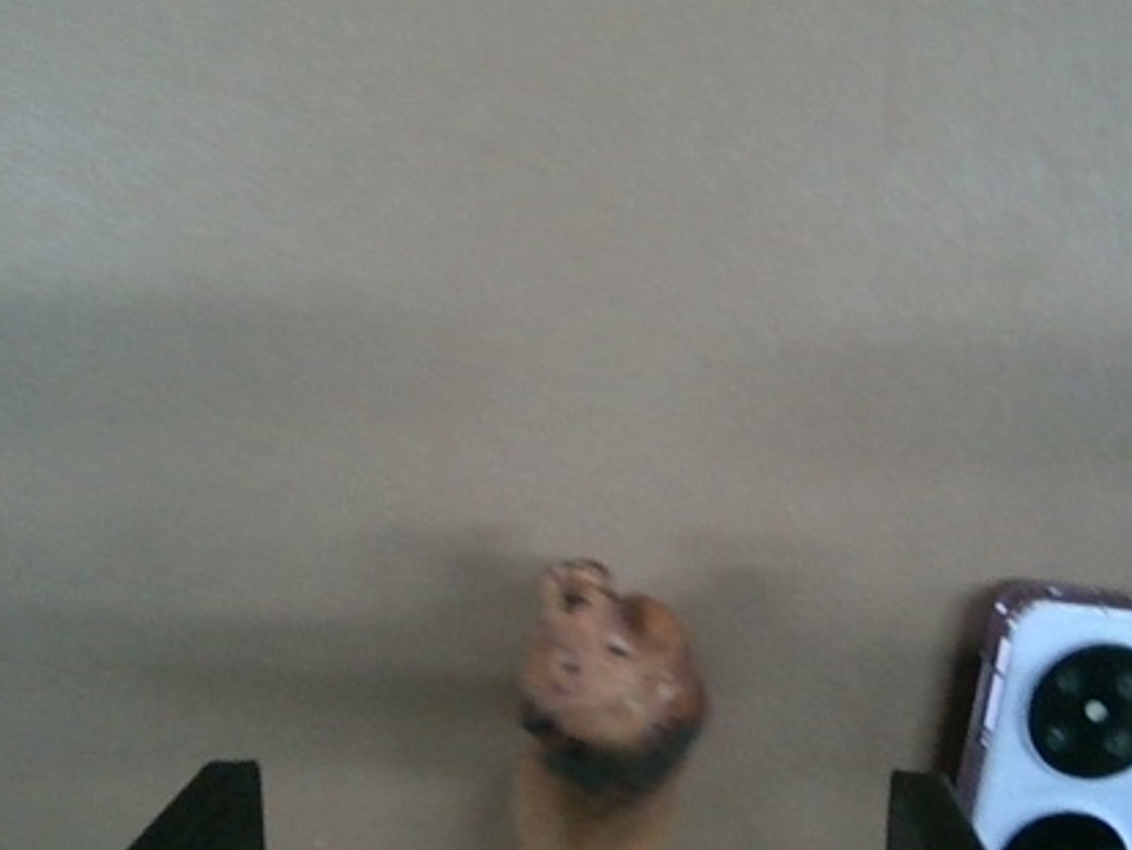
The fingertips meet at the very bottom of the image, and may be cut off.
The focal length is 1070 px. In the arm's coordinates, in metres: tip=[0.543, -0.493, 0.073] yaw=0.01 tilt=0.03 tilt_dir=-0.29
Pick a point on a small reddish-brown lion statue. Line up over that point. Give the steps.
Small reddish-brown lion statue: pixel (596, 793)
Going straight down, the gripper lands at: (580, 796)
Gap right in the picture ≈ 0.002 m
Gap up in the picture ≈ -0.003 m
Picture right, in the arm's axes = (cos(yaw), sin(yaw)) = (cos(0.01), sin(0.01)) = (1.000, 0.010)
Picture up, in the arm's axes = (-sin(yaw), cos(yaw)) = (-0.010, 1.000)
Move = gap right × picture right + gap up × picture up = 0.002 × (1.000, 0.010) + (-0.003) × (-0.010, 1.000) = (0.002, -0.003) m
New position = tip + move = (0.543, -0.493) + (0.002, -0.003) = (0.545, -0.496) m
Distance to move = √(0.002² + (-0.003)²) = 0.004 m
Lined up before moving (within 0.02 m)? 0.004 < 0.02, so yes
